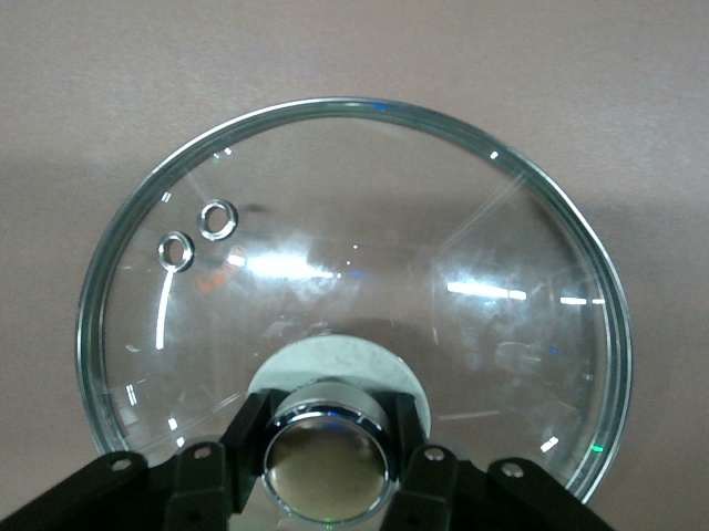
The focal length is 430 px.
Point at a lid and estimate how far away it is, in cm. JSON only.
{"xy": [380, 224], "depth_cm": 18.0}
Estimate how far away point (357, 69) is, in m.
0.168
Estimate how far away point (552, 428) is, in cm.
20.0
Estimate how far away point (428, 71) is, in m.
0.168
